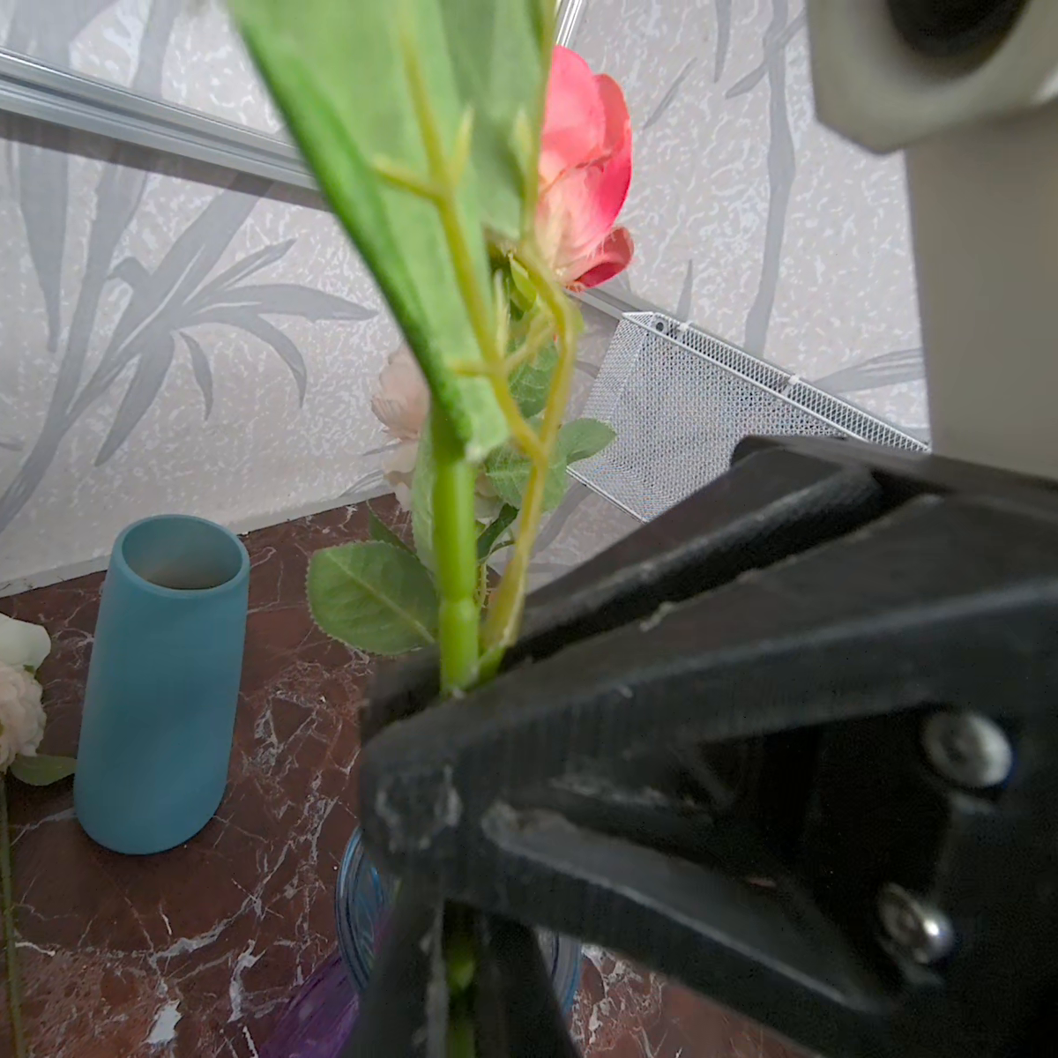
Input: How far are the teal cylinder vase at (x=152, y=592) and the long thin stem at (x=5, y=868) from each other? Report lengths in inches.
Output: ~8.8 in.
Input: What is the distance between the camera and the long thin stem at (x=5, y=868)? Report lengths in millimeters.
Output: ~375 mm.
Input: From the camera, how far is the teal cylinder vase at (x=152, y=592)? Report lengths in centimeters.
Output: ~31.0 cm.
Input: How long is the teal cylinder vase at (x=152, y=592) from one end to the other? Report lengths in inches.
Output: ~8.7 in.
